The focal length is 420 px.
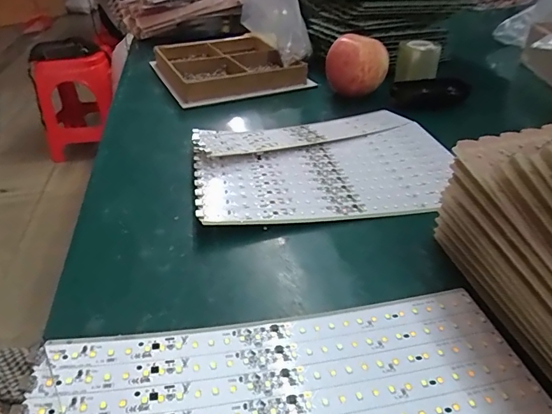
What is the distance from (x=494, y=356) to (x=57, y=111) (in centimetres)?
218.9

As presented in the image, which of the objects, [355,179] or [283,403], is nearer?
[283,403]

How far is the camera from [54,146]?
1979 millimetres

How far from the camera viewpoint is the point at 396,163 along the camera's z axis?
0.46 metres

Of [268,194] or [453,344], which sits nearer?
[453,344]

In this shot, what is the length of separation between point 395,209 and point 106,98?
1773mm

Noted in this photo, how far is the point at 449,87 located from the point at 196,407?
54.4cm

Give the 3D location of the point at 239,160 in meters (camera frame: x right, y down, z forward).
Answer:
(-0.039, -0.050, 0.455)

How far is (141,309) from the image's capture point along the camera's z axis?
0.30m

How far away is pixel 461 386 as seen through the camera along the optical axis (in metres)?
0.25

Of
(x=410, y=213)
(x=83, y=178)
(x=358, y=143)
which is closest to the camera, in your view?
(x=410, y=213)

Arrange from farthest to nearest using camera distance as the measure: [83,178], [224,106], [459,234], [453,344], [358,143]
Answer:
[83,178] → [224,106] → [358,143] → [459,234] → [453,344]

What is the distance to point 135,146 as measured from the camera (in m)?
0.51

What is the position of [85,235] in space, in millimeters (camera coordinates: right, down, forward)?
(-167, 25, 371)

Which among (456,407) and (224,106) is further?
(224,106)

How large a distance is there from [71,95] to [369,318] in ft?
6.77

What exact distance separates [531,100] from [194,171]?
21.11 inches

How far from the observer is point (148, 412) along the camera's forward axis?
22.9 centimetres

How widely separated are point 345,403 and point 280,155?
0.29 metres

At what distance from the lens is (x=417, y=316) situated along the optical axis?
0.29 meters

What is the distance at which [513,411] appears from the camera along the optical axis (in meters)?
0.23

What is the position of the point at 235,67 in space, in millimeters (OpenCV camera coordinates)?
(-65, -225, 683)

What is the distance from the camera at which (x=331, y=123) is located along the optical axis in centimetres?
54.7
